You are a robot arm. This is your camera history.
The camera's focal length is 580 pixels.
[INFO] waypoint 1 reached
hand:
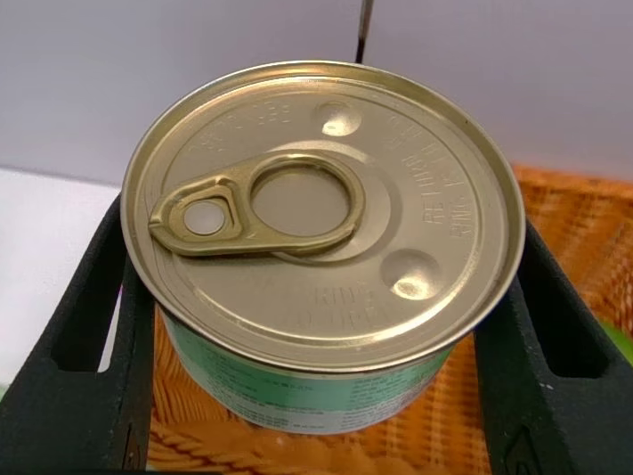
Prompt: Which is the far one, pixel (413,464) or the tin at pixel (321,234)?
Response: pixel (413,464)

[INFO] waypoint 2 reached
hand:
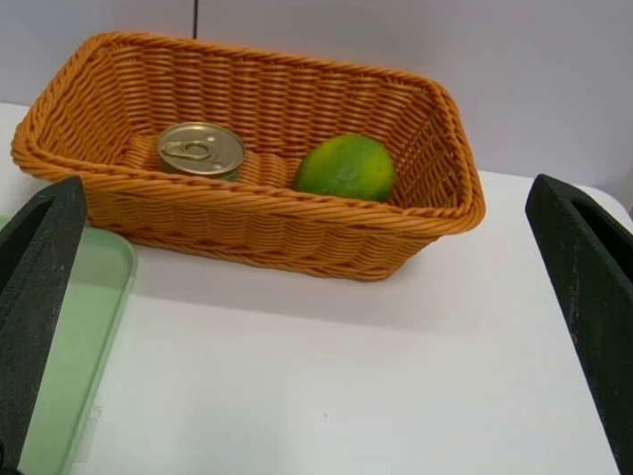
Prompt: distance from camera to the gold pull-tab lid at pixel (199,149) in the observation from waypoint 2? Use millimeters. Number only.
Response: 429

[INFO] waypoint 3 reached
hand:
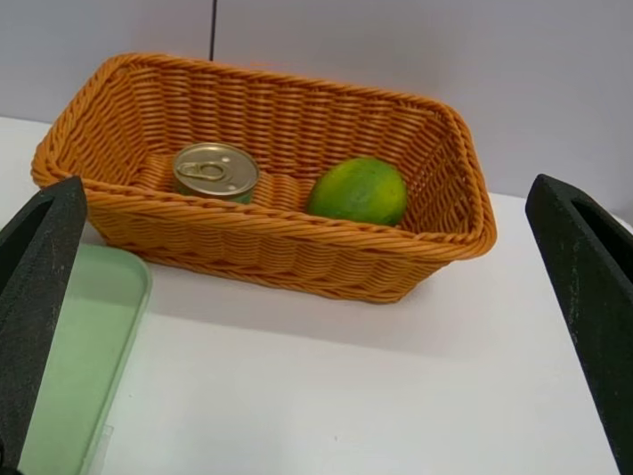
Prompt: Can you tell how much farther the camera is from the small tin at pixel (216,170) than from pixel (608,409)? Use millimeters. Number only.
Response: 337

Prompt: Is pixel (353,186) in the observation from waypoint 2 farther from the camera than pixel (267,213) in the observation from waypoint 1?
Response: Yes.

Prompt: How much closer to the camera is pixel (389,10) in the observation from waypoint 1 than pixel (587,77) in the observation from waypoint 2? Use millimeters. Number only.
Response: 234

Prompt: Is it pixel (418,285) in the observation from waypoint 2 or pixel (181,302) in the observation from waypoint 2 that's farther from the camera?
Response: pixel (418,285) in the observation from waypoint 2

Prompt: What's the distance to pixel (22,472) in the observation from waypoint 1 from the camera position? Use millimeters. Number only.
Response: 72

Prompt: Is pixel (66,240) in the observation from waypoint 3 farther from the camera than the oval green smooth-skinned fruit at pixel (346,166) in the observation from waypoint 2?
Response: No.

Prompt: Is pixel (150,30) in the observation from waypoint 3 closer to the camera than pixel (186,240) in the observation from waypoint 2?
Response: No.

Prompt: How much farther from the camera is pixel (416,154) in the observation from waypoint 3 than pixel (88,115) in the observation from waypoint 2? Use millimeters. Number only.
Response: 75

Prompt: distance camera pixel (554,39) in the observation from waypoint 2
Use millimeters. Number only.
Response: 485

